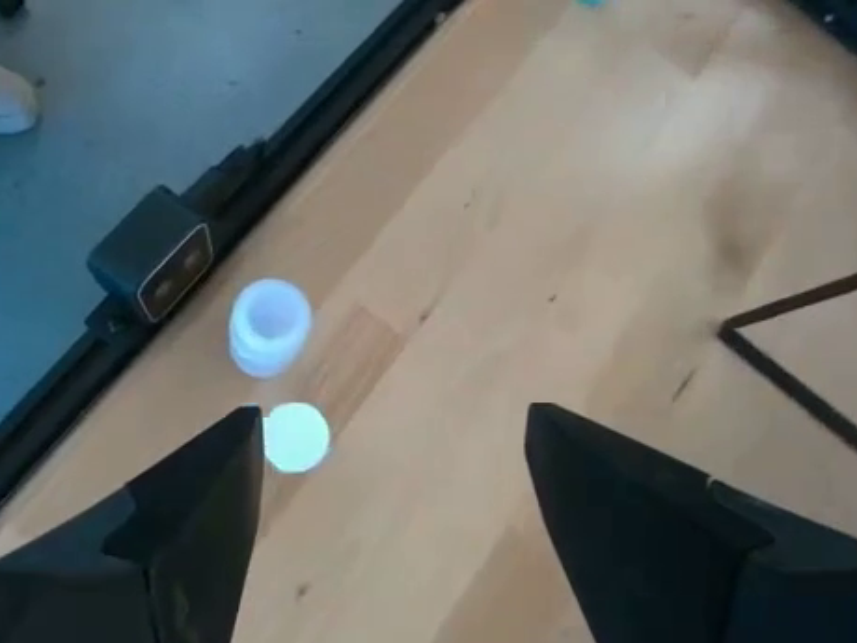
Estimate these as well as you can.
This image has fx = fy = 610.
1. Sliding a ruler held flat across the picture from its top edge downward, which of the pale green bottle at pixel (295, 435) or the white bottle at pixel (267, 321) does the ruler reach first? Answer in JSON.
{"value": "the white bottle"}
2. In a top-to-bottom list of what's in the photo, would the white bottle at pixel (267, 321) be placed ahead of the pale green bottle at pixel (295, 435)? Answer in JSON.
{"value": "yes"}
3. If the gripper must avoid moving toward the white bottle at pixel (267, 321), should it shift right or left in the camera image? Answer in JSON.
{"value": "right"}
